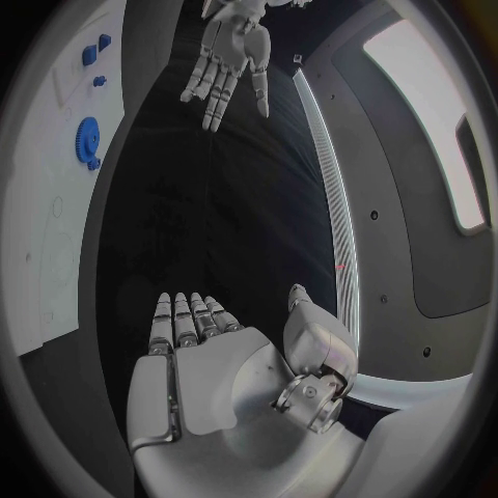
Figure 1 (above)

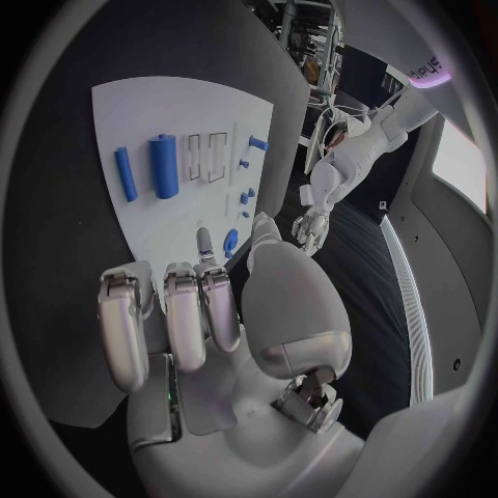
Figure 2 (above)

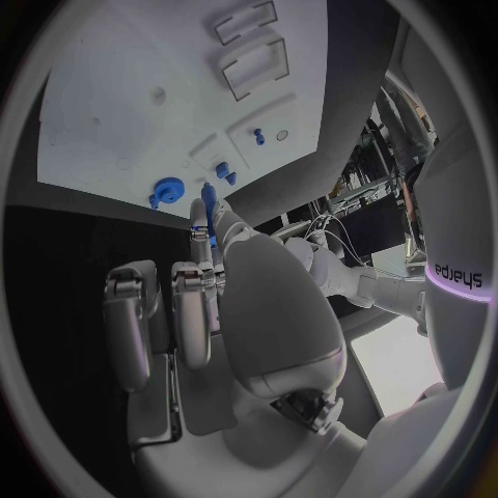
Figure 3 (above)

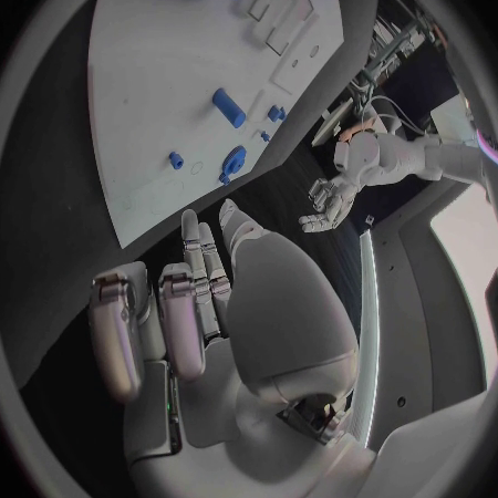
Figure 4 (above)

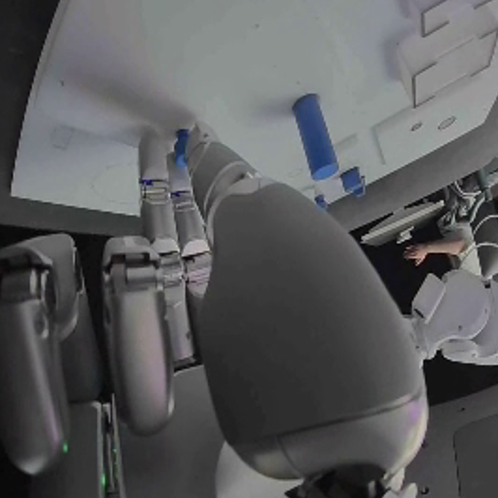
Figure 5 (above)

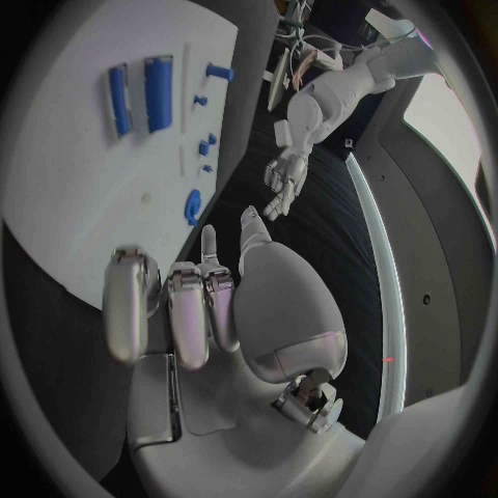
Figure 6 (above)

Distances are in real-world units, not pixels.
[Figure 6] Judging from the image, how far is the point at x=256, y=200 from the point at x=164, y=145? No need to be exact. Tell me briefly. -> Straight line: 935 mm.
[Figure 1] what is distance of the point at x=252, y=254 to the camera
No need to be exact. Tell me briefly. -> Depth: 768 mm.
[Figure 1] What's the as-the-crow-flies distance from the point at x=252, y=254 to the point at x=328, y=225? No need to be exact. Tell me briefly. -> About 994 mm apart.
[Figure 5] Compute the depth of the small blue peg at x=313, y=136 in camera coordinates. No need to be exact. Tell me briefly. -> Approximately 126 mm.
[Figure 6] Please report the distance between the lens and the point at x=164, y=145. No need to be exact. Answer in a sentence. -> That's 155 mm.
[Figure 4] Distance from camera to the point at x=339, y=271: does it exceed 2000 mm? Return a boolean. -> False
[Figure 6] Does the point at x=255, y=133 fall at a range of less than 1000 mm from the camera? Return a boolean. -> False
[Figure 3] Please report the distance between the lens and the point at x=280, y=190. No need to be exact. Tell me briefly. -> Roughly 453 mm.
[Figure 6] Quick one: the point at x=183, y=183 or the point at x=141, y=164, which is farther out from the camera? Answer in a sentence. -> I'd go with the point at x=183, y=183.
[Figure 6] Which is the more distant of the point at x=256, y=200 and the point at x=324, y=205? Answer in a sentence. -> That's the point at x=324, y=205.
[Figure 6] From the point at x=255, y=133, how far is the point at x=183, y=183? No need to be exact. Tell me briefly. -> About 1796 mm, straight-line.
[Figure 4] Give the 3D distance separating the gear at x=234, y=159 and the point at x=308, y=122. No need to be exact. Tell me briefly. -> ~453 mm
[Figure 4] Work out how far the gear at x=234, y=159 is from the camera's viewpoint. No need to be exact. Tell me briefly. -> About 275 mm from the camera.
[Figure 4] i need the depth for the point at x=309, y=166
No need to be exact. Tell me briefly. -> Roughly 2029 mm.
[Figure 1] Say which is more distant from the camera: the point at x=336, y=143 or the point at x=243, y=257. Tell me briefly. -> The point at x=336, y=143.
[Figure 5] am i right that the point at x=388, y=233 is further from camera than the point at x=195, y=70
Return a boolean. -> True
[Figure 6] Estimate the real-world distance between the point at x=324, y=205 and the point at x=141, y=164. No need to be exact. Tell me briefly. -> approx 1505 mm
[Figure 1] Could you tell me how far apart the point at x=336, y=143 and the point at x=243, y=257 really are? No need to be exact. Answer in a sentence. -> It comes to 1820 mm.
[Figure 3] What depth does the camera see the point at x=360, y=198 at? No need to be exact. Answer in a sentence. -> It's about 1010 mm away.
